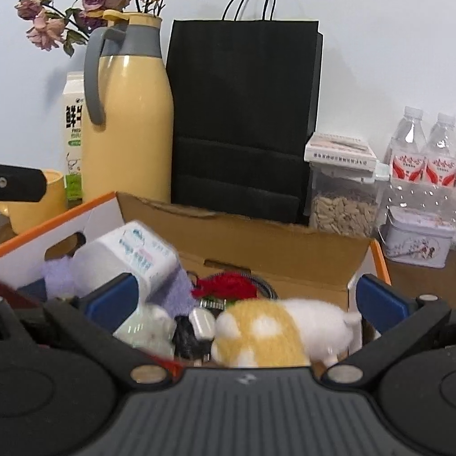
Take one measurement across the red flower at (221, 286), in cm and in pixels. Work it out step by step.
Actual size ~ 5.4 cm
Endpoints: (195, 286), (255, 286)
Size in pixels = 255 - 195 = 60 px
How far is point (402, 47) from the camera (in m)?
0.497
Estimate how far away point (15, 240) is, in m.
0.254
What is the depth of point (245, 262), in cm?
39.4
